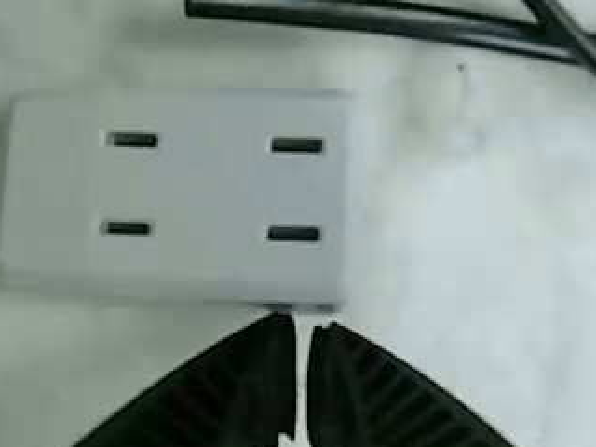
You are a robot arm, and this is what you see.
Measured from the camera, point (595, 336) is 13.4 cm away.
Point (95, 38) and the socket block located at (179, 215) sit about 3.1 cm from each other.
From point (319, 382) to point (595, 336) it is 4.6 cm.
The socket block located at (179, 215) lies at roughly 12.5 cm from the camera.
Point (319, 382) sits 12.4 cm from the camera.
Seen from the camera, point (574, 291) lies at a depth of 13.3 cm.
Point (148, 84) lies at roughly 13.2 cm from the camera.
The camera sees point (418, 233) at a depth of 13.3 cm.
